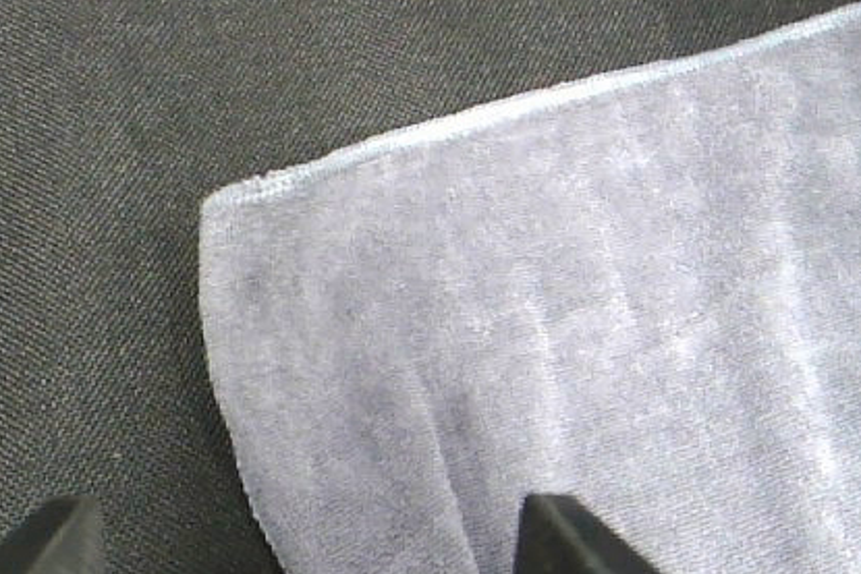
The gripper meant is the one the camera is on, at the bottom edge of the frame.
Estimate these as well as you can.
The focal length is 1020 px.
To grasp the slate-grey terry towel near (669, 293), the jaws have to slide right.
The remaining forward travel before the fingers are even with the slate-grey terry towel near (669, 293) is 6.5 inches.
